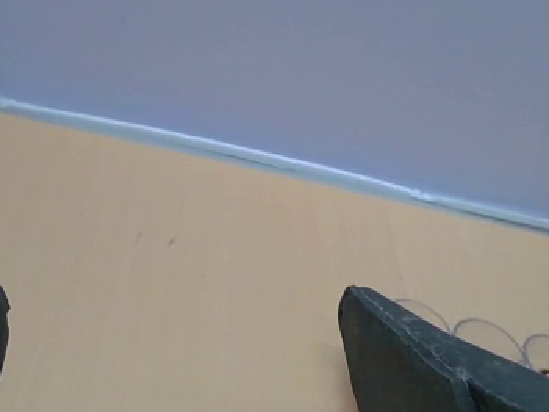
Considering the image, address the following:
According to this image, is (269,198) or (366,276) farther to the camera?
(269,198)

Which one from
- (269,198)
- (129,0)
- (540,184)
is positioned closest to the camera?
(129,0)

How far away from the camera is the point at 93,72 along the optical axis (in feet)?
2.349

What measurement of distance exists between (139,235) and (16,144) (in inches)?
7.51

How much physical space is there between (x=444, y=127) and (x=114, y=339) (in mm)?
481

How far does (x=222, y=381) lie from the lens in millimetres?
506

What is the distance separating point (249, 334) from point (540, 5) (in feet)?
1.501

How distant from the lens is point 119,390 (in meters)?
0.469

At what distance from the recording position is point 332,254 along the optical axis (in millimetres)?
673

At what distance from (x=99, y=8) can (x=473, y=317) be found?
51.9cm

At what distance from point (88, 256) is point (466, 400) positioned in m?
0.522

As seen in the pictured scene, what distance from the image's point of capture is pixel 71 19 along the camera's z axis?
0.672 meters

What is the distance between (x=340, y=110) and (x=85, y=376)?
1.456 feet

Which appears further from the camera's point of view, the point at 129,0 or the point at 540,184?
the point at 540,184

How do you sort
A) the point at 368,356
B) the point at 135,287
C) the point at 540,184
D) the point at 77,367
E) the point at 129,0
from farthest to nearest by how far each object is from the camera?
1. the point at 540,184
2. the point at 129,0
3. the point at 135,287
4. the point at 77,367
5. the point at 368,356

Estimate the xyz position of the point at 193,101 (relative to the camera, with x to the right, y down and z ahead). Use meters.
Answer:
(-0.100, -0.127, 0.743)

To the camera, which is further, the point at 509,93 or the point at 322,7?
the point at 509,93

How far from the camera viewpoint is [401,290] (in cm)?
66.0

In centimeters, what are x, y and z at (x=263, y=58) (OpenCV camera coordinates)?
(-1.4, -16.7, 71.1)

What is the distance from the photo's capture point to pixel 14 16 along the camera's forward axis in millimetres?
667

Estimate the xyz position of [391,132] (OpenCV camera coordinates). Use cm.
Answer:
(14.2, -8.9, 77.8)

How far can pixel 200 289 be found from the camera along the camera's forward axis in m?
0.578

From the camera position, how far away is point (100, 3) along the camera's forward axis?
66.1cm
